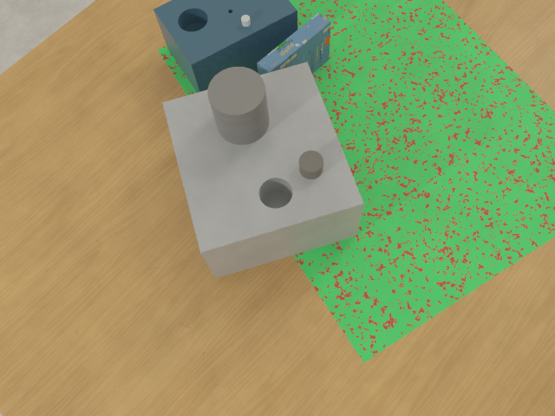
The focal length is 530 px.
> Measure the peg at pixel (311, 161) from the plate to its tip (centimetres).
1.4 cm
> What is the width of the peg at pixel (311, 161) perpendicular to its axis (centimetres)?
2.0 cm
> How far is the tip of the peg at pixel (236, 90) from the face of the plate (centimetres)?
4.8 cm
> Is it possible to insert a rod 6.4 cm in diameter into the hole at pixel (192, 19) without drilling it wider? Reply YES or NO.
NO
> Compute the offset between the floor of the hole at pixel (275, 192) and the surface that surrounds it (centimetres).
2.7 cm
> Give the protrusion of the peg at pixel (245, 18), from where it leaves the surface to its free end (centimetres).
0.8 cm
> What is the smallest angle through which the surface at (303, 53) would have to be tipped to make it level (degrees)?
90°
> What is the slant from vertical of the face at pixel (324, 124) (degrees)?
90°
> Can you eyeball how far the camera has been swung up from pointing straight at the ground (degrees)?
23°
